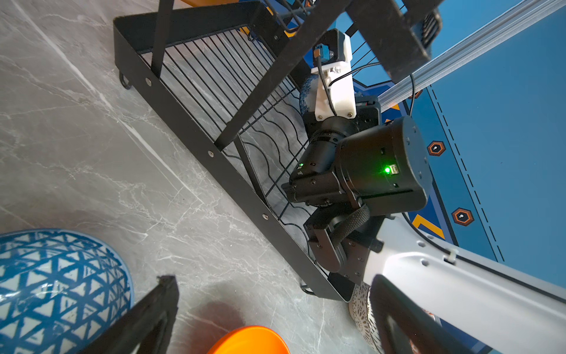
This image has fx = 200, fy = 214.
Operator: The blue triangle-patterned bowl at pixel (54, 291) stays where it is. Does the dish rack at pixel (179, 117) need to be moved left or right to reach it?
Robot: left
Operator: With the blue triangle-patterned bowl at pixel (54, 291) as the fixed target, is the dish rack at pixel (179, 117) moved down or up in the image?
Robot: down
